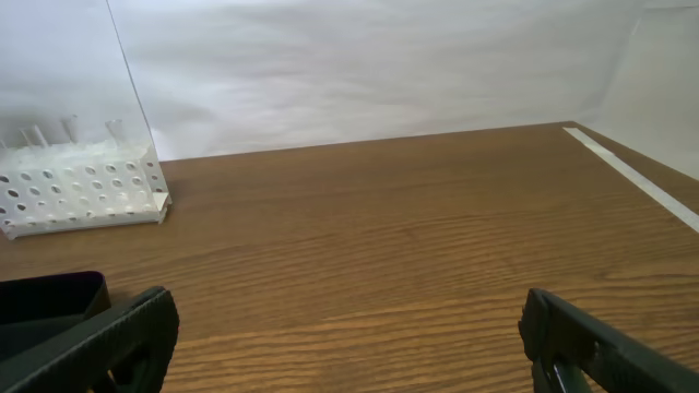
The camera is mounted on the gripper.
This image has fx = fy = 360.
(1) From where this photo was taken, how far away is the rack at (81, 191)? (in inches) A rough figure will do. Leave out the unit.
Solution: 16
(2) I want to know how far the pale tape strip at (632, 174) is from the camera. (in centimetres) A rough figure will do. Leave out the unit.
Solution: 51
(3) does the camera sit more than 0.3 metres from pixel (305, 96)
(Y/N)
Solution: Y
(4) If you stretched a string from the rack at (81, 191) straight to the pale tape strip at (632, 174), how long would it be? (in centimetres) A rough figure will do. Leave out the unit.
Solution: 74
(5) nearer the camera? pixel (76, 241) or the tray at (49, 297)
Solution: tray at (49, 297)
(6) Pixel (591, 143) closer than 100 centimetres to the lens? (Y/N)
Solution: Y
